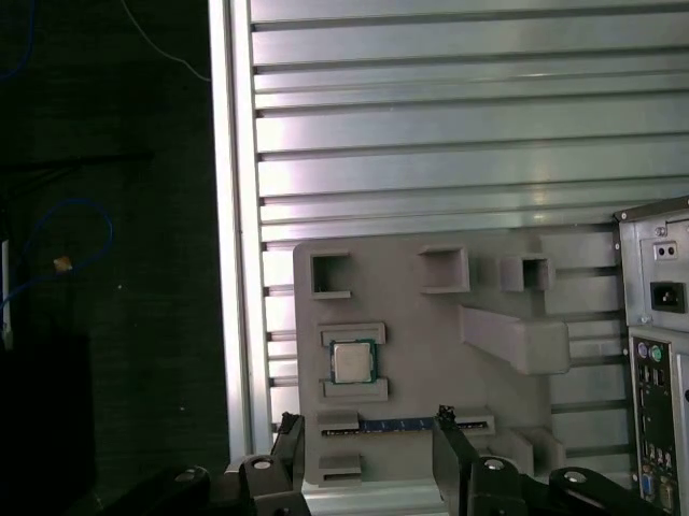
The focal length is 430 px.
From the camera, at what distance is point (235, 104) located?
0.386 m

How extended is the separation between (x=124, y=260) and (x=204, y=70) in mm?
599

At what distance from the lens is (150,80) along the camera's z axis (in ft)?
4.034

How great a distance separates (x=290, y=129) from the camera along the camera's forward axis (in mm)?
380

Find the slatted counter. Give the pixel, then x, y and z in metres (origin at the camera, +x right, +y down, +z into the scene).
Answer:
(431, 161), at (0.077, -0.091, 0.381)

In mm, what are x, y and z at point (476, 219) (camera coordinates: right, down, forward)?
(117, -39, 379)

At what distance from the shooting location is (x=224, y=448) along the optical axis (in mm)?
1189

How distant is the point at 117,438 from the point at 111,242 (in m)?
0.556

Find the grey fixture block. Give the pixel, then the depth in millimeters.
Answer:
(431, 355), 369 millimeters

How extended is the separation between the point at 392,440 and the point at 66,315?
3.885 feet

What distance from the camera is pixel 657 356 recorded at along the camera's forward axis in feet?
1.112

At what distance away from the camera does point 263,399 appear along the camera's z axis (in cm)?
37.3

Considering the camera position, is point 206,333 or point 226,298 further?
point 206,333

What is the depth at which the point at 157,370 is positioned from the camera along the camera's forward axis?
119.9 cm

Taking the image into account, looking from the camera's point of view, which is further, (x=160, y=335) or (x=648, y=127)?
(x=160, y=335)

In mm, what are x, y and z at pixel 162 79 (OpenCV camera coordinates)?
(-533, -537, 1229)

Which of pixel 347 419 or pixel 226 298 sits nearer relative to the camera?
pixel 347 419

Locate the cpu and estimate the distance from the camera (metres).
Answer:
[351,361], 0.354 metres

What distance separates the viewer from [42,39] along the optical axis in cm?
123.3

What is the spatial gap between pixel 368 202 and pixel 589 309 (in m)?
0.219
